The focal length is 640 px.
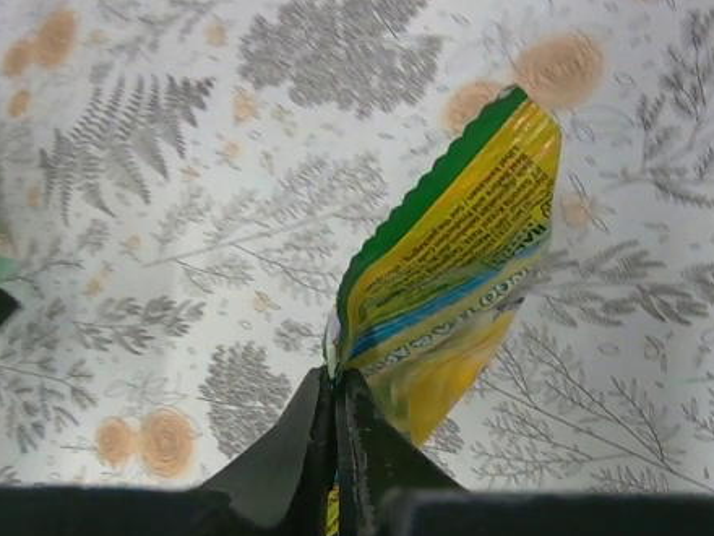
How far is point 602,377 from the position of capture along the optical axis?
27.3 cm

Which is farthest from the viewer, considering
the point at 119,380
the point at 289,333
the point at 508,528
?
the point at 119,380

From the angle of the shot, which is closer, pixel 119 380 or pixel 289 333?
pixel 289 333

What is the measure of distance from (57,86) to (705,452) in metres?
0.462

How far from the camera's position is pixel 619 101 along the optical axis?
29.4cm

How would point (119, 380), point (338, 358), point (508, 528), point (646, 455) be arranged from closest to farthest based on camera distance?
point (508, 528) < point (338, 358) < point (646, 455) < point (119, 380)

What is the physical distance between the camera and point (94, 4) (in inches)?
18.09

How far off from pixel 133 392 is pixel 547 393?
24.2 cm

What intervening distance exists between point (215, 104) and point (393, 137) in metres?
0.124

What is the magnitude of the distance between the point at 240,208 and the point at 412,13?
14.2 centimetres

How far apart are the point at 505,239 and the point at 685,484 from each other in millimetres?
184

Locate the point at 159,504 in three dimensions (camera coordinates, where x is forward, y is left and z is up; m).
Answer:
(0.033, 0.010, -0.013)

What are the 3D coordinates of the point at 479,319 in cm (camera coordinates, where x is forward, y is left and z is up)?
(14.4, -2.7, -1.2)

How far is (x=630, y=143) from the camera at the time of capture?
0.945 ft

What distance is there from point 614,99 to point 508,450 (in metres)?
0.166

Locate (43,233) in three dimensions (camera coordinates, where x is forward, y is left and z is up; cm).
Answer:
(43.9, 22.0, 2.4)

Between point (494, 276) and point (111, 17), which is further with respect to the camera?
point (111, 17)

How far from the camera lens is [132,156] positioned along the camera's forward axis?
416mm

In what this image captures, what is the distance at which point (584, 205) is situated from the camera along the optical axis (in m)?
0.291

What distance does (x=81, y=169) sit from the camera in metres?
0.433

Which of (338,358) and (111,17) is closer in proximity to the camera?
(338,358)

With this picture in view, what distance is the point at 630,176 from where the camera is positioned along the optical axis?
286 millimetres

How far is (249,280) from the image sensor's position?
1.177 ft
